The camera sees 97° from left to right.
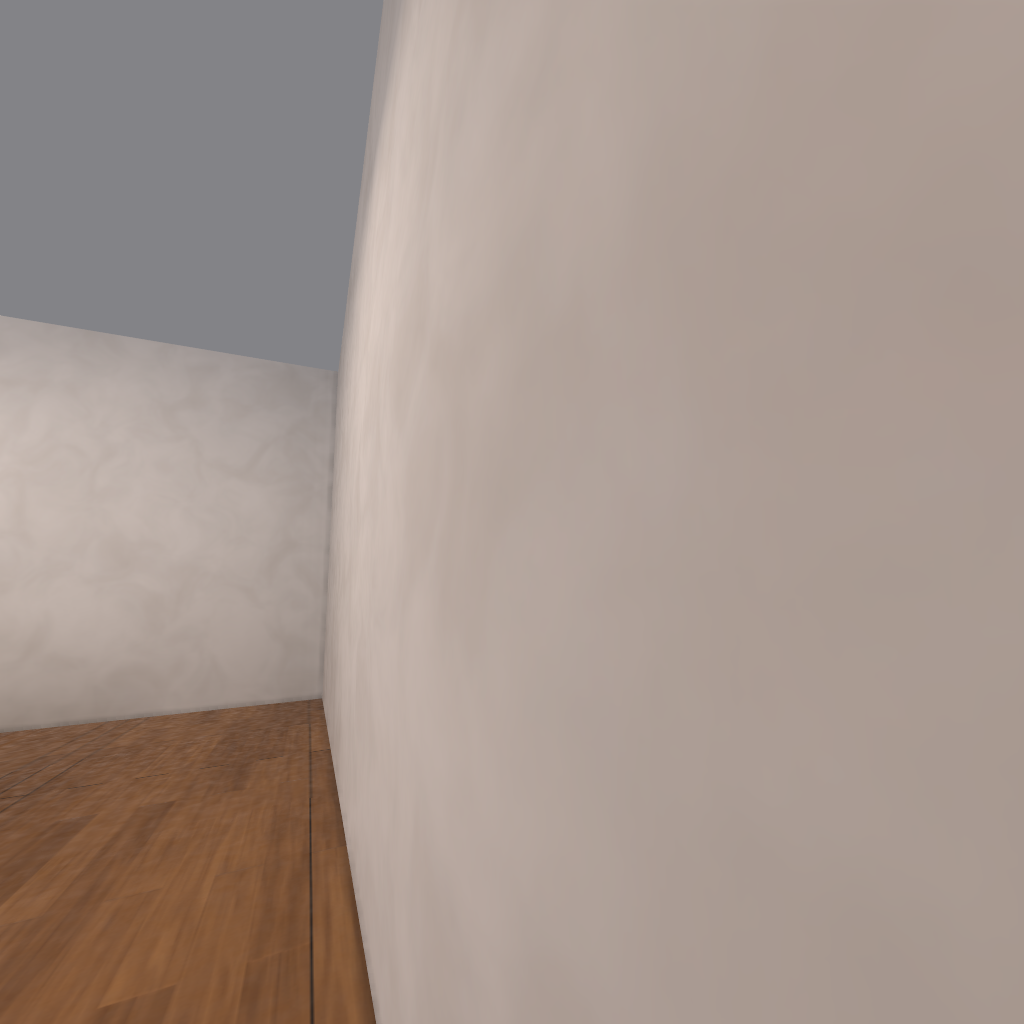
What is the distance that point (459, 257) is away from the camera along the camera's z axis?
58.4cm

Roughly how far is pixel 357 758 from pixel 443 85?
1592mm

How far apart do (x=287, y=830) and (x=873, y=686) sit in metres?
2.050

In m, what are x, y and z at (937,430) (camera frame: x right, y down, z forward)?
(0.117, -0.022, 0.123)

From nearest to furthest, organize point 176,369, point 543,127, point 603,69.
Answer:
1. point 603,69
2. point 543,127
3. point 176,369

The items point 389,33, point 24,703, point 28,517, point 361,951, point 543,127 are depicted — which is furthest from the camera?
point 28,517

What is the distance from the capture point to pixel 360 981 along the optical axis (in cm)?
93.6

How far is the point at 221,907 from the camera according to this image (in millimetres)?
1193

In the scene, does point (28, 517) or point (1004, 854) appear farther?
point (28, 517)

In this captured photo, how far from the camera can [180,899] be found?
1.234 metres

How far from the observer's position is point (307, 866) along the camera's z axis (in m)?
1.372

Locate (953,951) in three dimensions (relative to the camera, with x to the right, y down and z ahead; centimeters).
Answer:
(11.3, 11.3, 11.5)

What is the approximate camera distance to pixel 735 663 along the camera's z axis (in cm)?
17.8

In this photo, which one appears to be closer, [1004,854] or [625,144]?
[1004,854]

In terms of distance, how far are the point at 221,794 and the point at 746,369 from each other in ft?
8.497

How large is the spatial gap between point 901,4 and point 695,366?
11.7cm

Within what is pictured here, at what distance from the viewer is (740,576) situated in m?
0.177

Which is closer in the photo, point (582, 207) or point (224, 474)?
point (582, 207)

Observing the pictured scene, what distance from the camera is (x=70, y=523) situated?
364.9cm

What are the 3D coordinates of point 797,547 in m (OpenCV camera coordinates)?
(0.100, 0.012, 0.157)

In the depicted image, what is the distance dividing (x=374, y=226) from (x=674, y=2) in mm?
1835

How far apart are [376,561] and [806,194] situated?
3.741 feet

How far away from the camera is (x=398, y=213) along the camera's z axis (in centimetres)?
113.5
